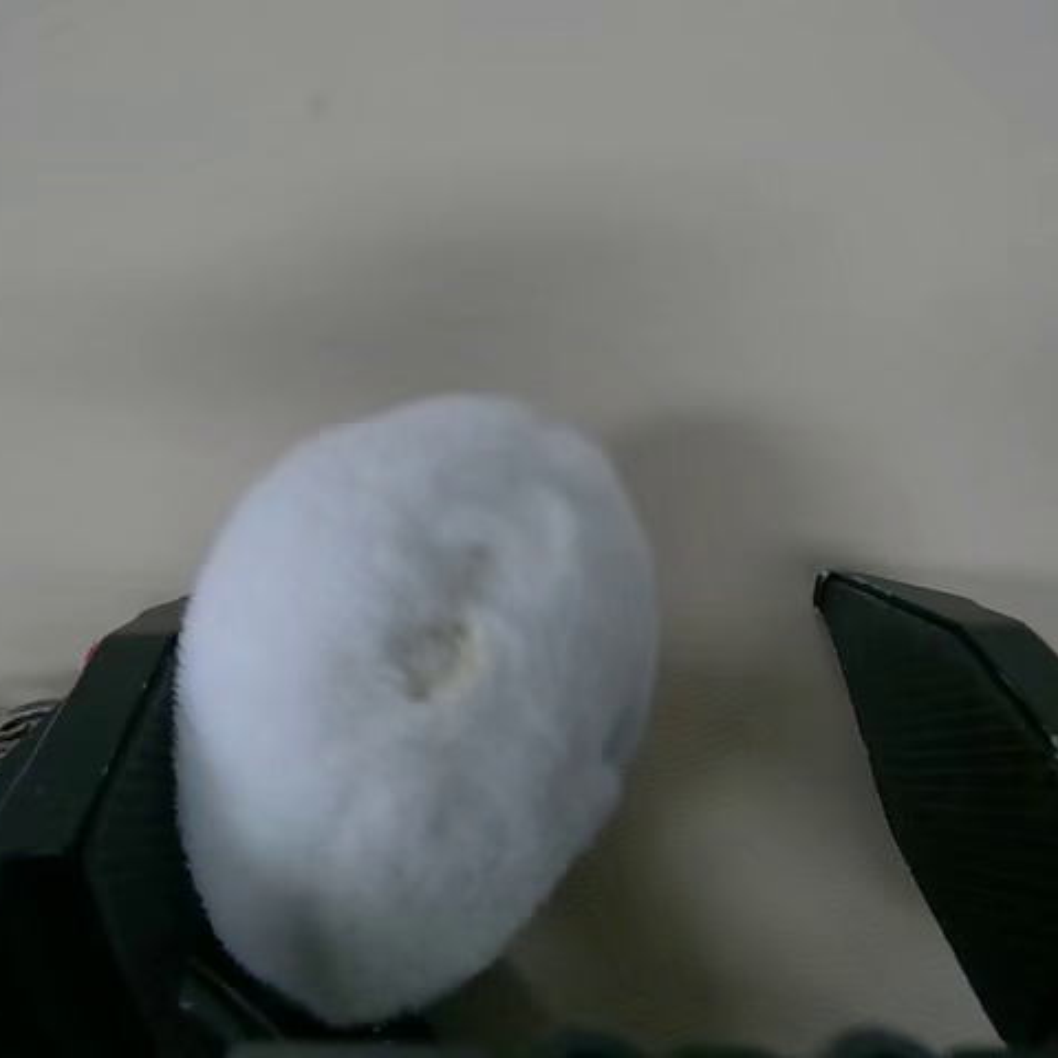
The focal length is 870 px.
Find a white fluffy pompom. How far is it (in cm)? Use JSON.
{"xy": [419, 633], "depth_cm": 6.8}
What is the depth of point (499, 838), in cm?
6.7
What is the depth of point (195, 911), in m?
0.071
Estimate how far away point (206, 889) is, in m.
0.069
